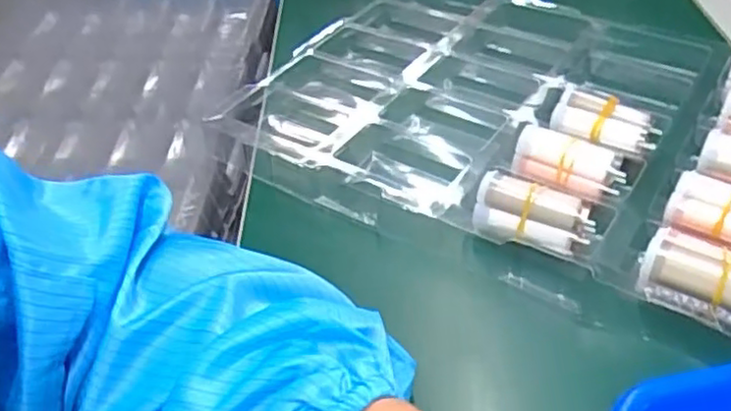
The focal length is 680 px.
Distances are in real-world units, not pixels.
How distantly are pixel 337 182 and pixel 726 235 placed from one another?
0.25m

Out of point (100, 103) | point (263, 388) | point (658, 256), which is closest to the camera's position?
point (263, 388)

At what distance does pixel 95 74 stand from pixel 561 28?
51.3cm

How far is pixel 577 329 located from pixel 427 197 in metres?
0.13

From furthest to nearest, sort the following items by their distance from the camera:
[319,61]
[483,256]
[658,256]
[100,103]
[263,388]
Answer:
[100,103], [319,61], [483,256], [658,256], [263,388]

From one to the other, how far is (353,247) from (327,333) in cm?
17.2

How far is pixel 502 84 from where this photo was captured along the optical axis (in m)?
0.56

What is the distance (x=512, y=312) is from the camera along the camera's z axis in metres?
0.40

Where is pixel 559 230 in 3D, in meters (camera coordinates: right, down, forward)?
(0.115, 0.015, 0.395)

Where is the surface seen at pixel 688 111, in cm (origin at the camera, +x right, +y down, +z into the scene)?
(23.7, -6.9, 48.1)

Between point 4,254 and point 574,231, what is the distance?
29.1cm

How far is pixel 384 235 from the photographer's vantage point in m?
0.44

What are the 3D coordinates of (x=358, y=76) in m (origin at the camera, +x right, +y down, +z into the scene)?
(-0.006, -0.110, 0.576)

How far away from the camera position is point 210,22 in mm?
811

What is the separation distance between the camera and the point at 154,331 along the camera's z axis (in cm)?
29.7

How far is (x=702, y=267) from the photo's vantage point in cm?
34.7

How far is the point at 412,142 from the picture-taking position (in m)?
0.49

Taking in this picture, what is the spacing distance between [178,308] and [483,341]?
0.19 metres

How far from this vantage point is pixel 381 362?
0.28m

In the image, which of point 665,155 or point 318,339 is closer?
point 318,339

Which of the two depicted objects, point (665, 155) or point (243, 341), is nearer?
point (243, 341)

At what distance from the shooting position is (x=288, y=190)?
0.48 metres

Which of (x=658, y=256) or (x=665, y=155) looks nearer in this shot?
(x=658, y=256)
